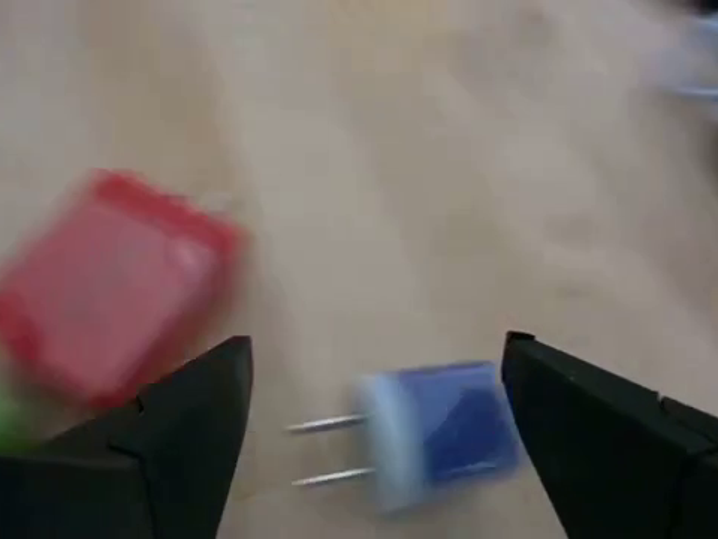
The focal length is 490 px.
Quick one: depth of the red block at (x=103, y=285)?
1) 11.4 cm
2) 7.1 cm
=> 1)
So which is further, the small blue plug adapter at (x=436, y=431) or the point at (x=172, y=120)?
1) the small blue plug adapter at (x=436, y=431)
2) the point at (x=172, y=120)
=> 2)
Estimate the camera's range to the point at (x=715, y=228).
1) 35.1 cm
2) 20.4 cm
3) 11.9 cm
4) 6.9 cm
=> 2)
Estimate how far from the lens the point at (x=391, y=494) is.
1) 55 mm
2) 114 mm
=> 2)
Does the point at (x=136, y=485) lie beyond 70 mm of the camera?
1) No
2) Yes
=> 1)
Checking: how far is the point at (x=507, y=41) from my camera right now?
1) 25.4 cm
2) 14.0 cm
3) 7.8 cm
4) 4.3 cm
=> 1)
